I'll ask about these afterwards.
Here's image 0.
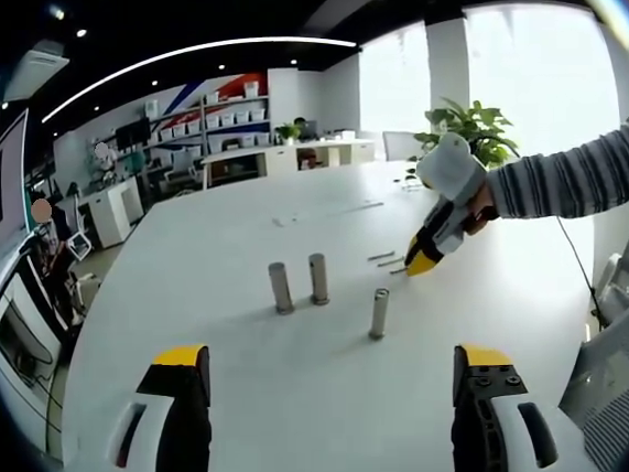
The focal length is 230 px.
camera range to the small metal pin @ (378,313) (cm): 21.1
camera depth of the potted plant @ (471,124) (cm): 63.5
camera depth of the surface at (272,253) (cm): 41.2
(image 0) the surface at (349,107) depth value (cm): 422.4
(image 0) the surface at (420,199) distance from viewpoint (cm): 64.5
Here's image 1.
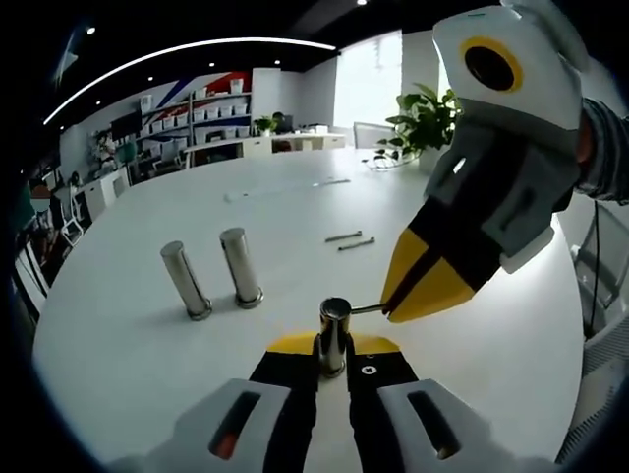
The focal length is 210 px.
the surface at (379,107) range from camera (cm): 277.8
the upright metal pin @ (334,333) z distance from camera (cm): 9.1
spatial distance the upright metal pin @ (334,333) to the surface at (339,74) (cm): 463.9
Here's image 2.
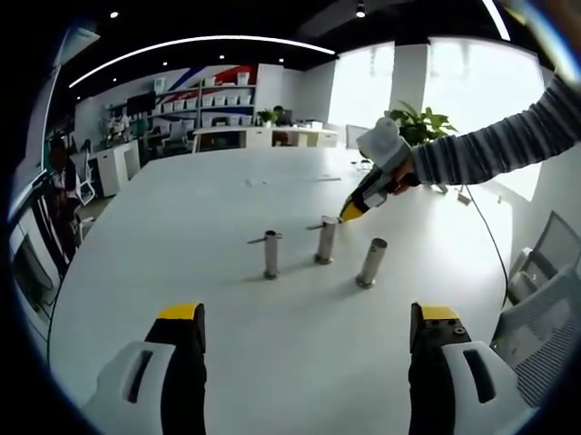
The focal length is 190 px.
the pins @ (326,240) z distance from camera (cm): 24.2
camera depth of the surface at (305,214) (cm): 37.7
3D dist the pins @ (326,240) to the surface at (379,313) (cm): 11.2
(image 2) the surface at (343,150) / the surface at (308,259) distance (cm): 107.3
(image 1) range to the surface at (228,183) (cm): 47.1
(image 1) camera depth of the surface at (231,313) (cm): 15.1
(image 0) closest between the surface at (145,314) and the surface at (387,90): surface at (145,314)
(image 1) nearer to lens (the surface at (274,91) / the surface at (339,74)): surface at (339,74)
